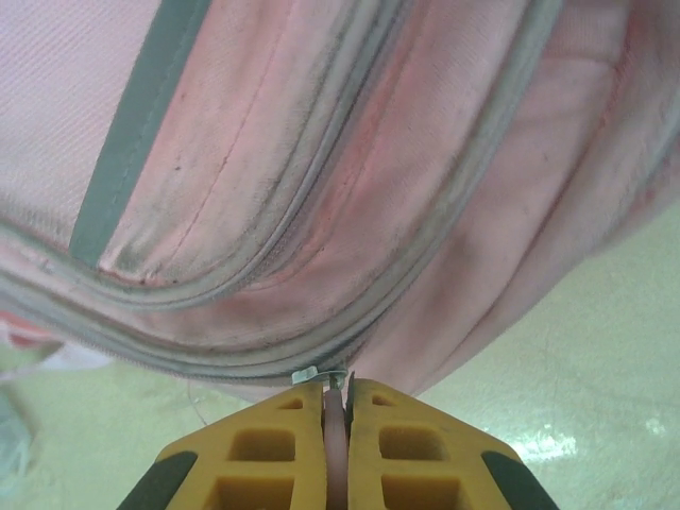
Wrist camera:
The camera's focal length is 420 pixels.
I need the actual distance from pixel 551,307 to pixel 623,440, not the on-screen one.
Options: 1.5 inches | 2.4 inches | 0.5 inches | 0.9 inches

2.4 inches

I need the actual distance from pixel 648,279 to pixel 553,447, not the on-screen one.
Options: 3.2 inches | 2.0 inches

3.2 inches

I need the actual distance from pixel 537,401 to pixel 163,428, not the on-screen one.
Options: 16.5 inches | 7.7 inches | 35.6 inches

7.7 inches

